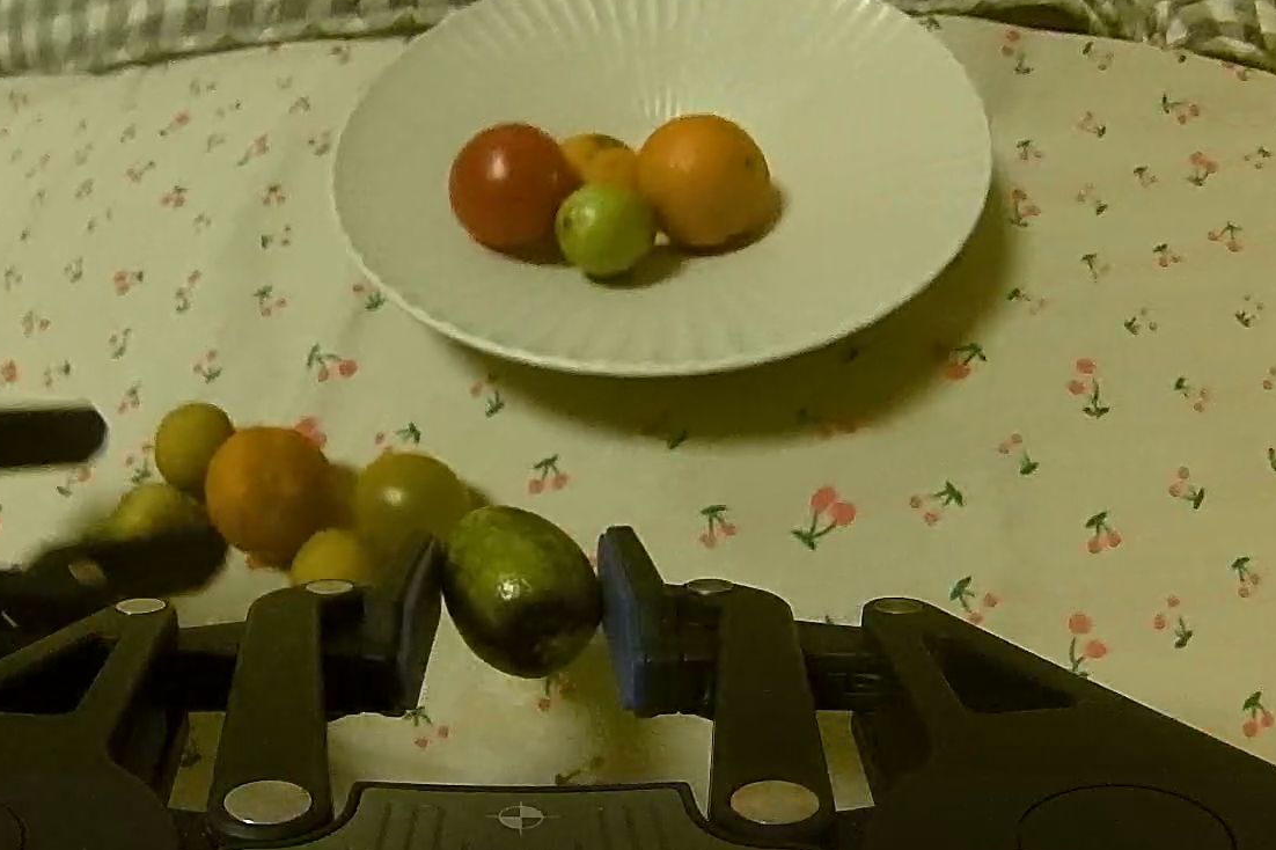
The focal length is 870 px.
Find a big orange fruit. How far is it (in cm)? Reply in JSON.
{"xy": [701, 180], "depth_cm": 25.0}
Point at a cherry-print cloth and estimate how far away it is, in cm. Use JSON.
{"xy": [1158, 527], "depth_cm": 18.5}
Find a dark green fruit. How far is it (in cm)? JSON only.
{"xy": [519, 590], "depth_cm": 12.3}
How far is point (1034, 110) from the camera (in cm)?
28.7
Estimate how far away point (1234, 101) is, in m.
0.258
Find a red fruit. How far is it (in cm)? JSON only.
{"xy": [510, 185], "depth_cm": 25.0}
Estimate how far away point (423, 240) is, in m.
0.262
